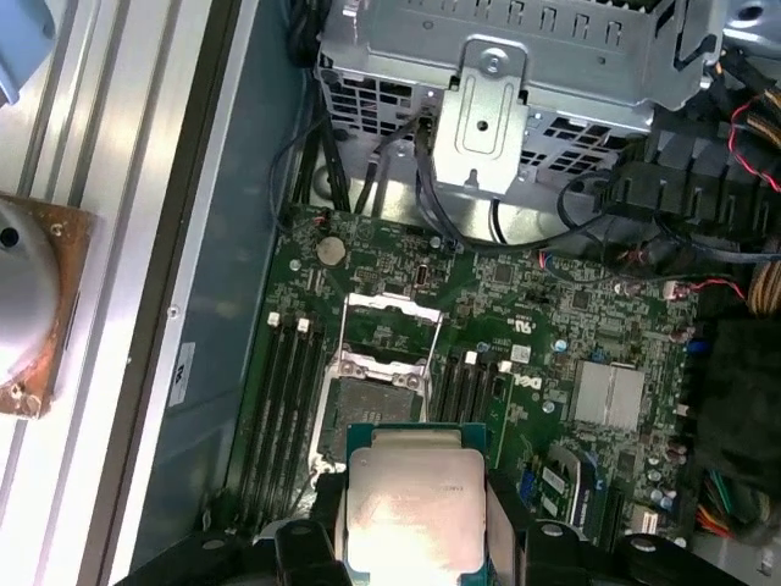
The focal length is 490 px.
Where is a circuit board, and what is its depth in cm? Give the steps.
Location: (568, 369)
Edge pixels: (250, 364), (679, 390)
Apparent span = sqrt((679 - 250)^2 + (390 - 364)^2) = 430 px
True span ≈ 30.3 cm
Depth = focal length * true span / apparent span = 490 * 30.3 / 430 = 34.5 cm
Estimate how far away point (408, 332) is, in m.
0.342
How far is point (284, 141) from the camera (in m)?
0.325
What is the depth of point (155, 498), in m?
0.225
